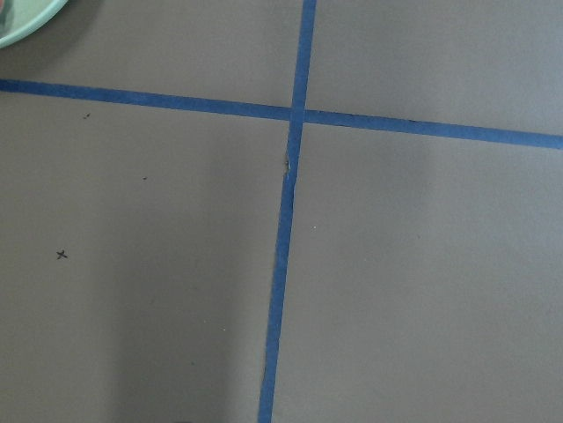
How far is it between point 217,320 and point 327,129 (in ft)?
0.541

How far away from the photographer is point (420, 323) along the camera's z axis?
0.304 m

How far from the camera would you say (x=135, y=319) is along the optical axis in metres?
0.304

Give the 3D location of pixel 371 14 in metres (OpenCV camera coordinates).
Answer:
(0.067, -0.148, 0.307)

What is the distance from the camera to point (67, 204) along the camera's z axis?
30.5 centimetres

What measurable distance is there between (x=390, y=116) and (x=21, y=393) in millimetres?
345

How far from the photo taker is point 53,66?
0.306 meters

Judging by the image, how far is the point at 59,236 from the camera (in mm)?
304

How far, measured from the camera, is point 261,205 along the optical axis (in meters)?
0.305

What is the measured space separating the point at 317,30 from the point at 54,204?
0.237m

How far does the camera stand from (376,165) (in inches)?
12.03

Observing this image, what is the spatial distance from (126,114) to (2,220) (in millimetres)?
123

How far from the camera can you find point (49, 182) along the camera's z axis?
0.305 metres

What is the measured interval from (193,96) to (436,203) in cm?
19.9

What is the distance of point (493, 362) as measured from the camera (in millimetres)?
303

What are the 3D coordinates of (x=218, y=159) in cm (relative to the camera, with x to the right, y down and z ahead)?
(-4.8, -3.8, 30.5)

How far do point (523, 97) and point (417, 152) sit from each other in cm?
9.1

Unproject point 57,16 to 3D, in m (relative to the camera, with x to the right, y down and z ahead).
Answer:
(-0.170, -0.147, 0.307)
